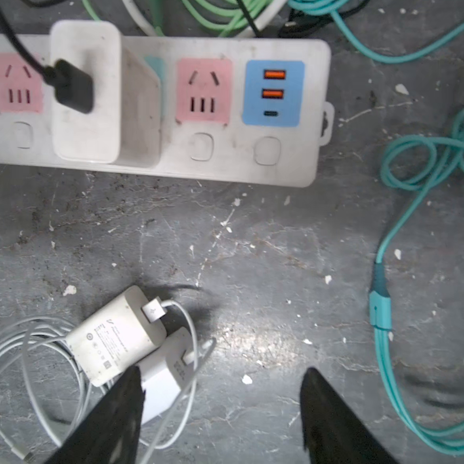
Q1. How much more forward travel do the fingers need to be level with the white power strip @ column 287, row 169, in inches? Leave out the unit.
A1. 3.9

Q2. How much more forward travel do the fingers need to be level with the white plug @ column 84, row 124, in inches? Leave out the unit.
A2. 2.5

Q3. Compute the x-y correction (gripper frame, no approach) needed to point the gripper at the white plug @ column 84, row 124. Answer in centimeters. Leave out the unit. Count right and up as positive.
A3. [-5.9, 7.2]

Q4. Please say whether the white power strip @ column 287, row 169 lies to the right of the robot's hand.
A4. yes

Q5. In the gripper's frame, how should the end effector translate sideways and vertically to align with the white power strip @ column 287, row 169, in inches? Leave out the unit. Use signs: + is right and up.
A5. [1.6, 1.7]

